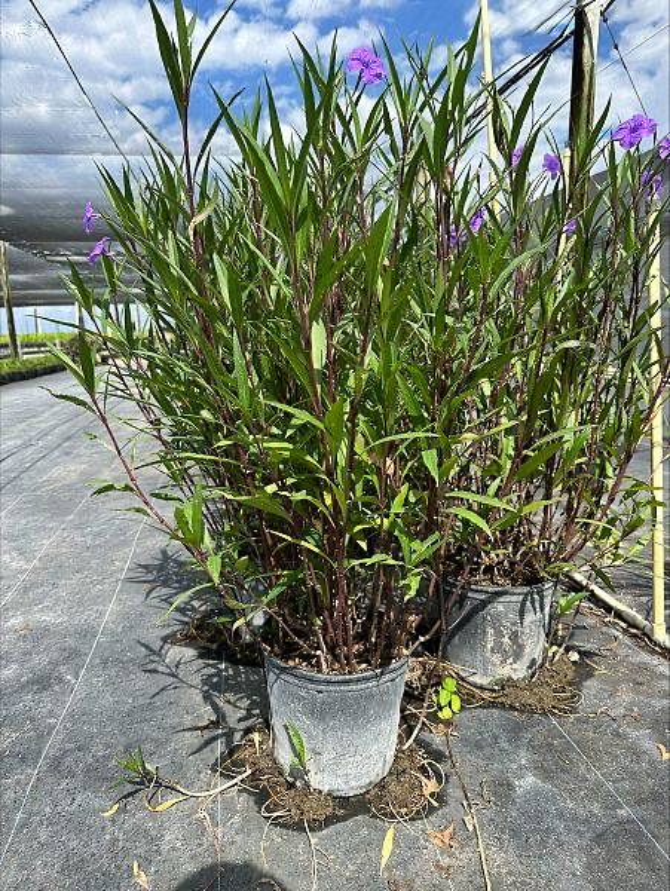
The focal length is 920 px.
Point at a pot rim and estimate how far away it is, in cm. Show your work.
Pixel: (337, 677)
Edge pixels: (266, 668), (401, 674)
Size in the image = √((401 - 266)² + (674 - 668)²) = 135 px
Actual size ≈ 28.0 cm
Distance from the camera = focal length · actual size / size in the image = 920 · 28.0 / 135 = 190.8 cm
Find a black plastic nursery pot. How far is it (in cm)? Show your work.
Pixel: (335, 725)
Edge pixels: (271, 706), (395, 743)
Size in the image = √((395 - 271)² + (743 - 706)²) = 129 px
Actual size ≈ 27.5 cm
Distance from the camera = focal length · actual size / size in the image = 920 · 27.5 / 129 = 196.1 cm
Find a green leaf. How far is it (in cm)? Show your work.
Pixel: (318, 343)
Edge pixels: (318, 318), (318, 370)
Size in the image = 370 - 318 = 52 px
Actual size ≈ 9.4 cm
Distance from the camera = focal length · actual size / size in the image = 920 · 9.4 / 52 = 166.3 cm
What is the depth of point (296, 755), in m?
1.971
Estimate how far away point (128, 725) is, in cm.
229.7
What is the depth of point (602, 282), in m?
2.223
